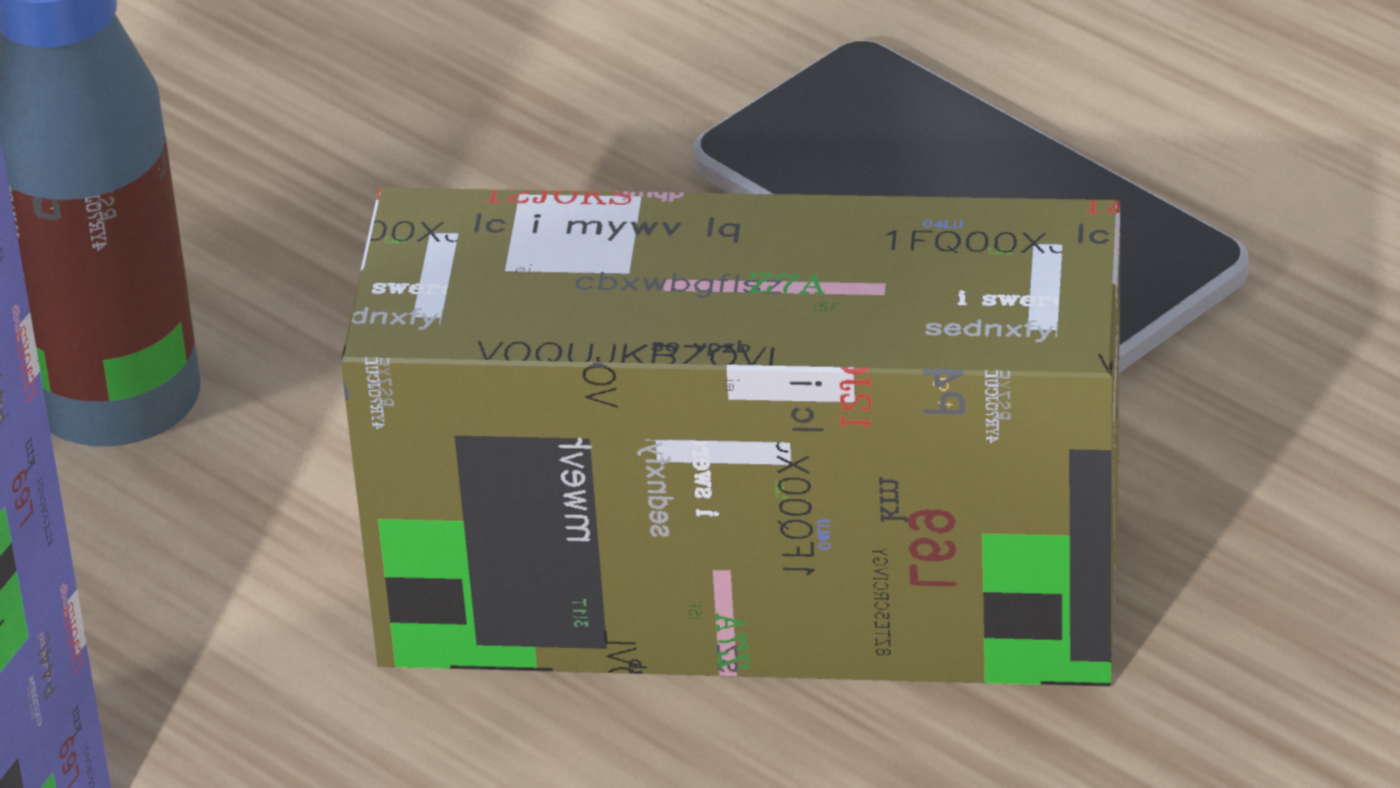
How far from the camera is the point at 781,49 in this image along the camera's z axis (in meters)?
1.429

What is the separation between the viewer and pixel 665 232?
1.214m

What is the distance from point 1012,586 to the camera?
3.973 feet

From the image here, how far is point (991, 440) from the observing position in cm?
118.3

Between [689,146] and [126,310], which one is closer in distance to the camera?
[126,310]

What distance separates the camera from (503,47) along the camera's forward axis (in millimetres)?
1436

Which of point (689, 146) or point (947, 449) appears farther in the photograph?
point (689, 146)

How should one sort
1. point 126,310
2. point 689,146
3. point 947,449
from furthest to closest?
point 689,146
point 126,310
point 947,449

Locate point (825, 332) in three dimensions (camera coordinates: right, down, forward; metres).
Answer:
(0.029, -0.014, 1.183)

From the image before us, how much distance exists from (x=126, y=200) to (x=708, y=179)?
0.598ft

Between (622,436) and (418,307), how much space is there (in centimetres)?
5.6

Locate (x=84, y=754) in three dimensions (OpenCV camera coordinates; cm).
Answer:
(-14.1, 8.3, 119.1)

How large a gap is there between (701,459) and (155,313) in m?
0.173

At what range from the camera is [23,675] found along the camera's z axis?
115.4 centimetres

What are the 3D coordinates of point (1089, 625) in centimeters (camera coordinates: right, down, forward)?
(9.1, 5.4, 121.7)

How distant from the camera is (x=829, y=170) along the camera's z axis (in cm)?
137.3

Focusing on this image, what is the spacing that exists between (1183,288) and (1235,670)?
0.439 ft

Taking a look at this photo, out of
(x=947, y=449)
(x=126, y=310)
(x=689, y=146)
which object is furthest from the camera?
(x=689, y=146)

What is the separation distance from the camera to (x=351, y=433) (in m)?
1.199

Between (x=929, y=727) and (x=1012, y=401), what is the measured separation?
0.302ft

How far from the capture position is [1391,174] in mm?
1374

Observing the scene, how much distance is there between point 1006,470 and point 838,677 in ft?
0.256
